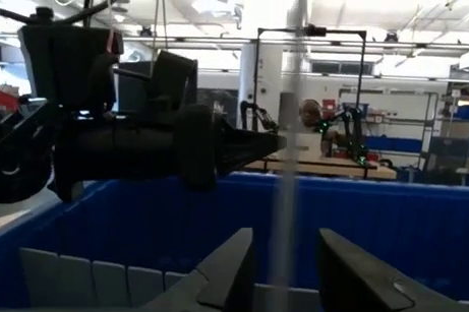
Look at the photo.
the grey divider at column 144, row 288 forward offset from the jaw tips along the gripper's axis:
12.3 cm
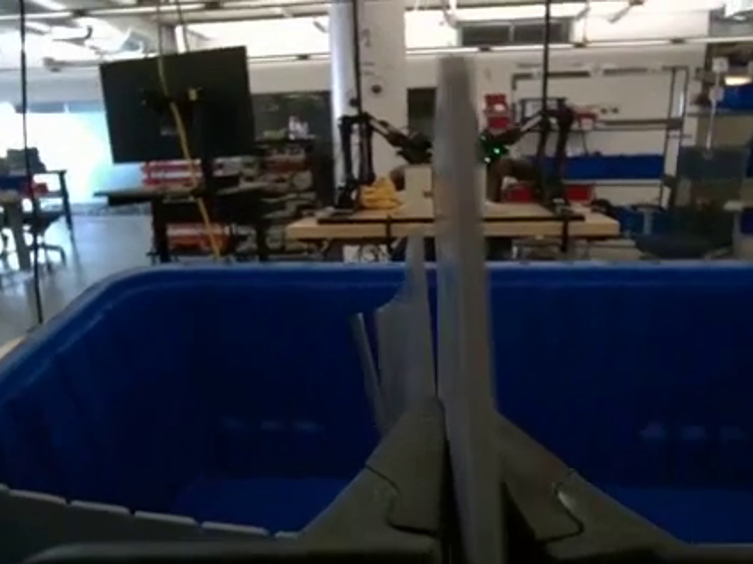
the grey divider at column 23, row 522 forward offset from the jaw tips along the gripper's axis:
11.5 cm
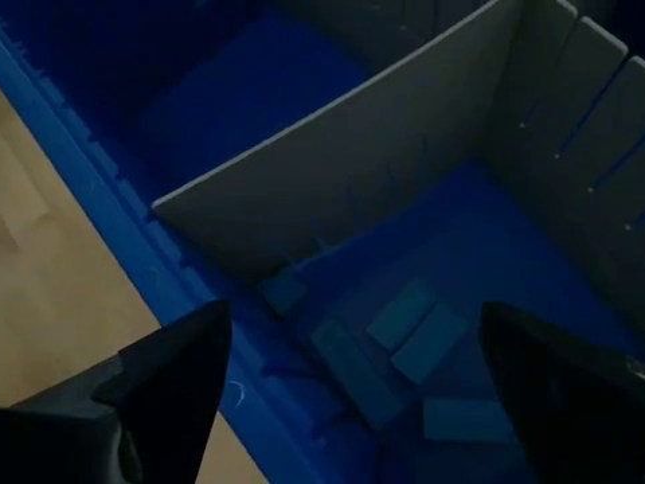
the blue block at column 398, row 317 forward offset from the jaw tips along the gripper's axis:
21.8 cm
